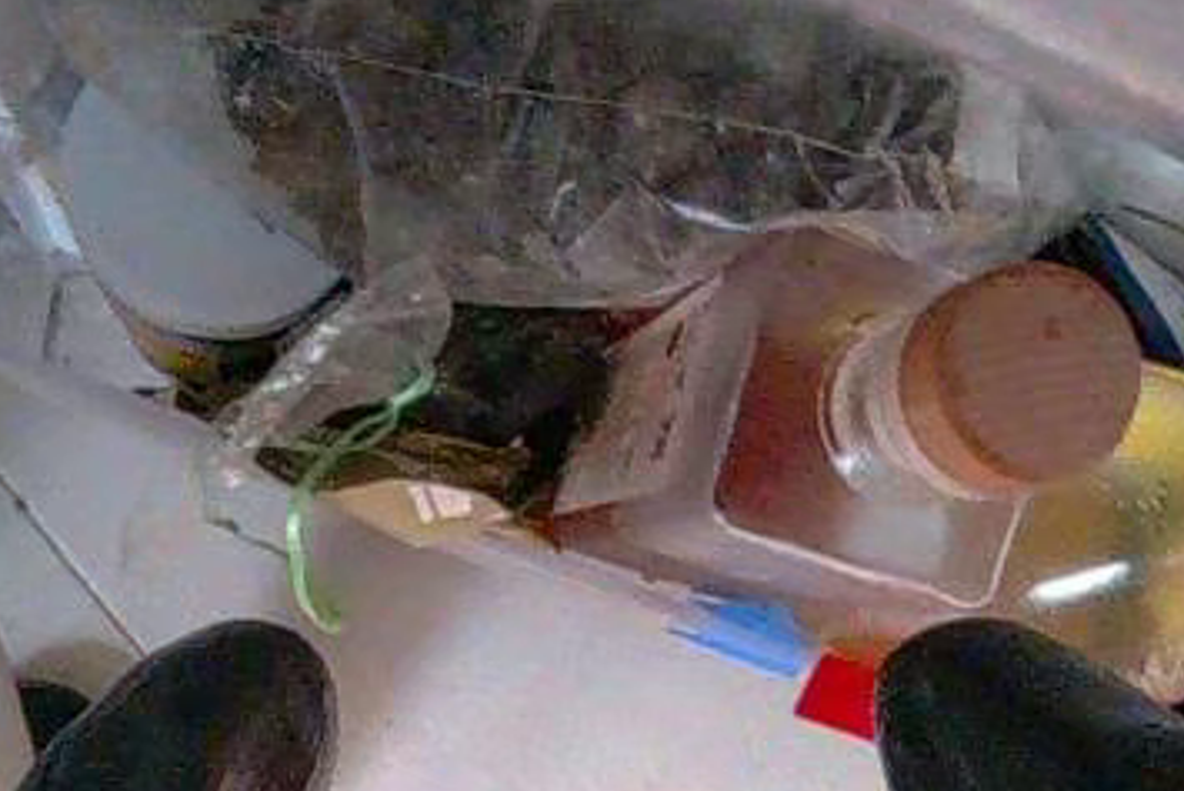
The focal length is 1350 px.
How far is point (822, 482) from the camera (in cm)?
23.4
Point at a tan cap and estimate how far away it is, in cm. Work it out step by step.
Pixel: (1022, 368)
Edge pixels: (906, 414), (1131, 339)
Span in pixels = √((1131 − 906)² + (414 − 339)²) = 237 px
Actual span ≈ 3.3 cm
Distance from the camera = focal length × actual span ÷ span in pixels = 1350 × 3.3 ÷ 237 = 18.8 cm
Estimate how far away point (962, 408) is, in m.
0.188
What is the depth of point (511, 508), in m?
0.324
